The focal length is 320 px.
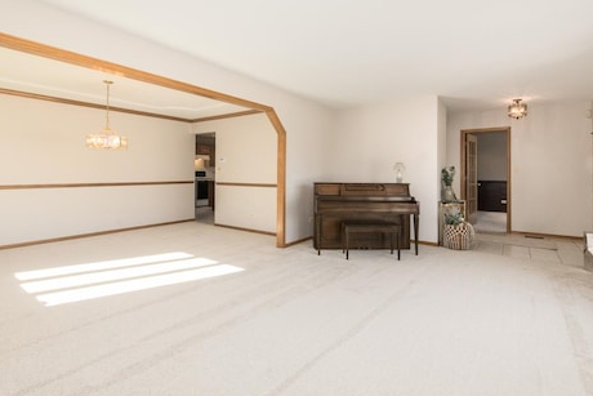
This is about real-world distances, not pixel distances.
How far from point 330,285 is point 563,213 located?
5.09m

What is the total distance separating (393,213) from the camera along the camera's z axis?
181 inches

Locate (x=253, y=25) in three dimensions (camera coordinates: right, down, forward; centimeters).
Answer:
(-38, -154, 274)

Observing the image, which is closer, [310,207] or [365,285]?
[365,285]

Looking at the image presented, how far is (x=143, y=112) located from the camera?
22.5 feet

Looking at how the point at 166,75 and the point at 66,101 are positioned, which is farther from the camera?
the point at 66,101

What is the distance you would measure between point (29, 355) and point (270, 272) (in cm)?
223

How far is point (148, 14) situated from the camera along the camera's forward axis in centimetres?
261

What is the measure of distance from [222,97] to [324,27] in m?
1.78

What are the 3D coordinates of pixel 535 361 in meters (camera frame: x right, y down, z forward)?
(1.51, 1.02, 2.01)

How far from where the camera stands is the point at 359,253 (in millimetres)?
4809

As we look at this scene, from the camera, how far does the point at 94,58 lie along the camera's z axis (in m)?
2.79

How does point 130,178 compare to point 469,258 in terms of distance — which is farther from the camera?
point 130,178

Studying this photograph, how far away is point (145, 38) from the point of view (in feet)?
10.1

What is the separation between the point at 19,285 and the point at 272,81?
3785 millimetres

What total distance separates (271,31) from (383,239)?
3.36 metres

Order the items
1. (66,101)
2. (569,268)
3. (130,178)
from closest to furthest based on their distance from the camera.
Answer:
(569,268)
(66,101)
(130,178)

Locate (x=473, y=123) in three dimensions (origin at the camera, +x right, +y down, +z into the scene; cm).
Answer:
(363, -155, 628)

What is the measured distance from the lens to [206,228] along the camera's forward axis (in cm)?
697

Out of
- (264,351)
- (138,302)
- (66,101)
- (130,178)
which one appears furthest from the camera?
(130,178)

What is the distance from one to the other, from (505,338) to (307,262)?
246 centimetres

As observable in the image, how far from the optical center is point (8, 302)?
303 centimetres

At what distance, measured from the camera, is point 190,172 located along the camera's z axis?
7.95 meters
